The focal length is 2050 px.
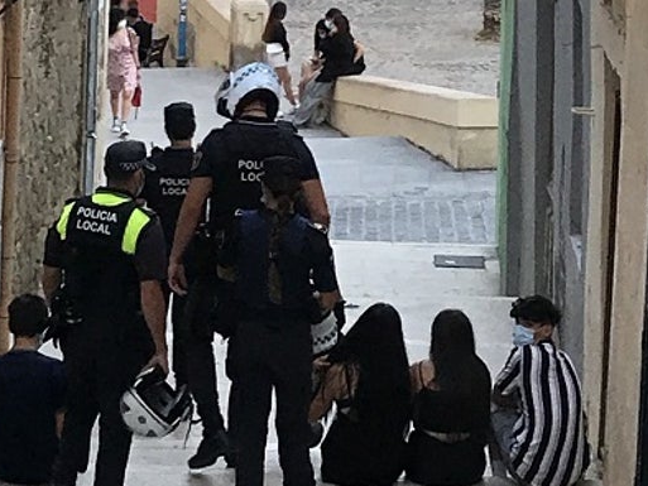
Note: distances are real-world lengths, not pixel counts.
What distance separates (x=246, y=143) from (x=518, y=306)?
140 cm

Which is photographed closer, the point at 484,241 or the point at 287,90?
the point at 484,241

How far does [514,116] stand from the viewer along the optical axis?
17.7 metres

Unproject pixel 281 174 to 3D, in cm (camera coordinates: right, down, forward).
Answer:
(-17, -28, 829)

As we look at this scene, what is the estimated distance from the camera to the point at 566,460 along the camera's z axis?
891cm

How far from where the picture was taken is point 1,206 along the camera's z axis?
13399mm

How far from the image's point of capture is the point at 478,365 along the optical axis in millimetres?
8901

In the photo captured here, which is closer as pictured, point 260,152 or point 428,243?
point 260,152

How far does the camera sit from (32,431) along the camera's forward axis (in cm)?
901

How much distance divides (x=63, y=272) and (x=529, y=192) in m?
8.32

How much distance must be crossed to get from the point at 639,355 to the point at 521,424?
0.75 metres

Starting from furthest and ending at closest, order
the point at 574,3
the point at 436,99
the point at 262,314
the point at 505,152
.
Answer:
the point at 436,99 > the point at 505,152 > the point at 574,3 > the point at 262,314

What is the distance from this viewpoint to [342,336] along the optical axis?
9.07 m

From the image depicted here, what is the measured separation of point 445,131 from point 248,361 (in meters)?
14.2

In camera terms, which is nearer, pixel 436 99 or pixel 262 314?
pixel 262 314

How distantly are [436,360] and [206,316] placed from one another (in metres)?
1.03

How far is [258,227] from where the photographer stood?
8.34 m

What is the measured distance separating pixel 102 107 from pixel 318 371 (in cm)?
946

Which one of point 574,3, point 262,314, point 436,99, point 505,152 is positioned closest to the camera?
point 262,314

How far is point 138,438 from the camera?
1126cm

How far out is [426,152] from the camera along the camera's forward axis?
2312cm

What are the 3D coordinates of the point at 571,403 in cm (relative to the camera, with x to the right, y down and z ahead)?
(107, 70, 888)

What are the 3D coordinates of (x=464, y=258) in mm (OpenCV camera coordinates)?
(1256, 136, 18366)
